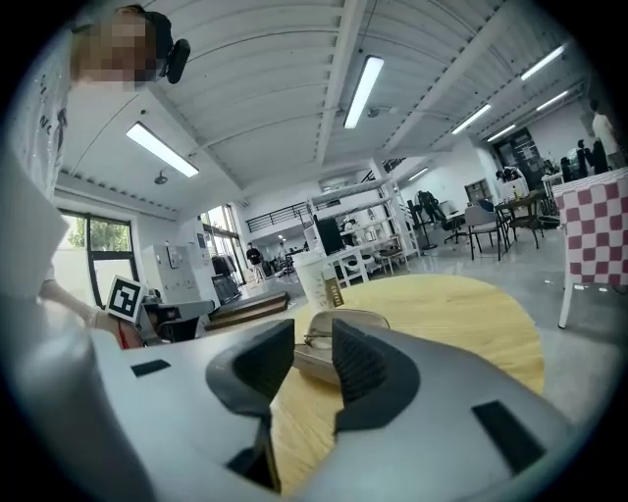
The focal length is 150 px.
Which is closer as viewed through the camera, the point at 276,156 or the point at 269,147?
the point at 269,147

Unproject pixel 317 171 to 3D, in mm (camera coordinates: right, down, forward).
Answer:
(96, -1810, 3199)

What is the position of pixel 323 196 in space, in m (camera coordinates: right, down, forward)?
(0.199, -1.040, 2.833)

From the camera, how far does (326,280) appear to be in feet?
1.133

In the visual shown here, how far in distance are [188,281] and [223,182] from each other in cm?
220.4

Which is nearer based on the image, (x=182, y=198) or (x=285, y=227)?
(x=182, y=198)

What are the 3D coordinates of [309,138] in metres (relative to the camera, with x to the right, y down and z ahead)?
(-0.069, -2.066, 2.395)

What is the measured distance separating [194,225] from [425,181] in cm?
735.1

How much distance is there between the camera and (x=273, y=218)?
14.676ft

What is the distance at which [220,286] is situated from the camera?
3.487 meters

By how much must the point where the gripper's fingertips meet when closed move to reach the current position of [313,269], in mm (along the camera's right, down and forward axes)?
(7, -6, 235)

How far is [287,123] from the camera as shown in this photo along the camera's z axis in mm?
1871

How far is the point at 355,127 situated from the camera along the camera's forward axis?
7.715ft

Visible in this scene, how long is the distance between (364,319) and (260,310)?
2.819 meters

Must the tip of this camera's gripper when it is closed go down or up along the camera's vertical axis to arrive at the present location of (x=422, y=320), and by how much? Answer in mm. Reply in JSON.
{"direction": "down", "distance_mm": 86}

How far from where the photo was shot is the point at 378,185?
3173 millimetres

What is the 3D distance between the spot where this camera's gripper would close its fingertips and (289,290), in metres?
3.314

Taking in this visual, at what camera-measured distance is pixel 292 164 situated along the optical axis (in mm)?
3071

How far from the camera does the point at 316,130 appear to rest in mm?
2221

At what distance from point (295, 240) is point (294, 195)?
4.767ft

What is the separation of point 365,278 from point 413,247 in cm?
229.6

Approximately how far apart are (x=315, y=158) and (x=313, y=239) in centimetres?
213.1

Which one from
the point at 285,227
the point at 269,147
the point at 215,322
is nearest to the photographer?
the point at 269,147

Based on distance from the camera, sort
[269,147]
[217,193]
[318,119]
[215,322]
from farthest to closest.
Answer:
[217,193] → [215,322] → [269,147] → [318,119]

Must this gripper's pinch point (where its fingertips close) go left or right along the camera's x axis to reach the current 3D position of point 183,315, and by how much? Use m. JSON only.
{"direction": "left", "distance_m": 0.230}

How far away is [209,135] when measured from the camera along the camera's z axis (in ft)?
4.993

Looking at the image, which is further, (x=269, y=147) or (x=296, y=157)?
(x=296, y=157)
